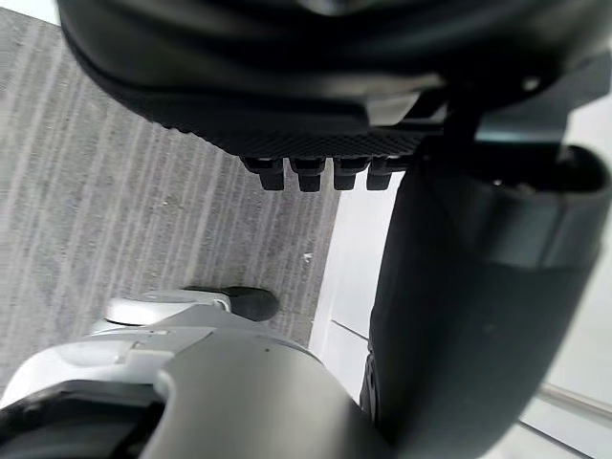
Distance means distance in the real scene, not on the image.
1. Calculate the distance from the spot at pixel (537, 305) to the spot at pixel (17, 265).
75.2 cm
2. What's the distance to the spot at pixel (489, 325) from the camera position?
4.9 cm
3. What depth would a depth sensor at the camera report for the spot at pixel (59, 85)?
54.3 cm
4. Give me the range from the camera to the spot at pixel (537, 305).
4.7 cm
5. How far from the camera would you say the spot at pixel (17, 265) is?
51.3 cm
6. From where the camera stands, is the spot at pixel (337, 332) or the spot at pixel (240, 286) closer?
The spot at pixel (337, 332)
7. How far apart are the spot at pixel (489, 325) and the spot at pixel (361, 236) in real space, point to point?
46.6 cm
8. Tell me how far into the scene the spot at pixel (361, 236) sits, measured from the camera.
51.2 cm
